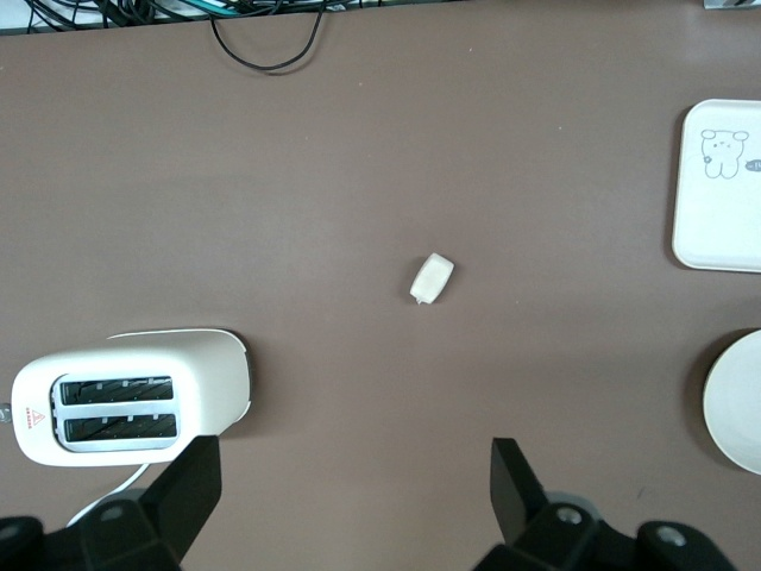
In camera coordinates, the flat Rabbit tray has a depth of 61 centimeters.
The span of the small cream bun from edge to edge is 4 centimeters.
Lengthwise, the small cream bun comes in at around 7 centimeters.
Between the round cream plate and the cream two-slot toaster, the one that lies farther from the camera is the round cream plate.
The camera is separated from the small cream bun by 60 centimeters.
